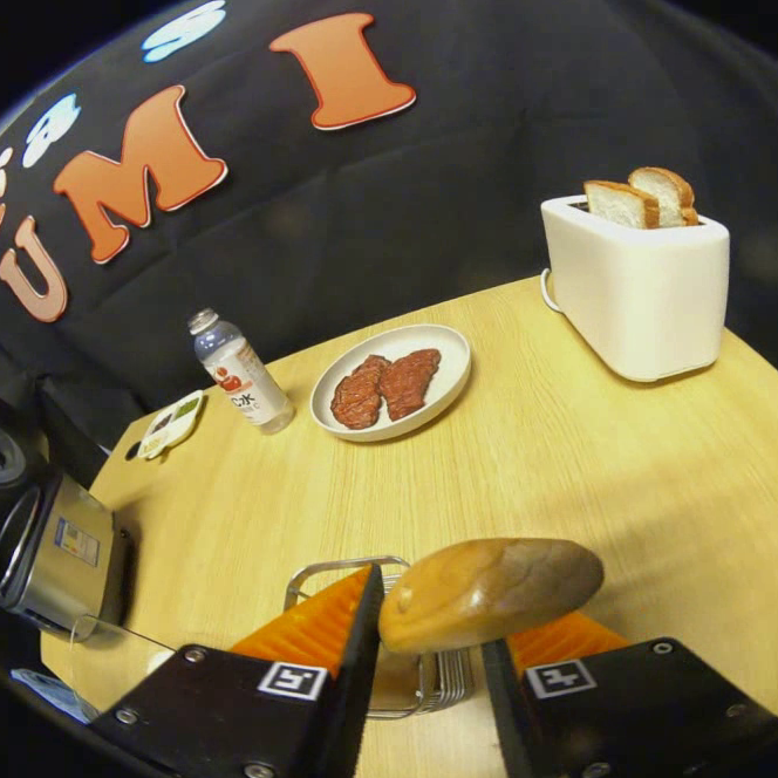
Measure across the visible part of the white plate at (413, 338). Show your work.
Actual size ~ 20.5 cm
Edges: (318, 421), (469, 345)
Size in the image = sqrt((469 - 318)**2 + (421 - 345)**2) = 169 px
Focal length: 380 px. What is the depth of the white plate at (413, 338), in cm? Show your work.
Depth = focal length * actual size / size in the image = 380 * 20.5 / 169 = 46.1 cm
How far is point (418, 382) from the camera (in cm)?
42.5
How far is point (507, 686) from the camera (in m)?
0.07
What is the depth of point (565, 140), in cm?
41.6
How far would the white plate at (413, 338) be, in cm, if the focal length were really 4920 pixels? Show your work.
Depth = focal length * actual size / size in the image = 4920 * 20.5 / 169 = 596.8 cm
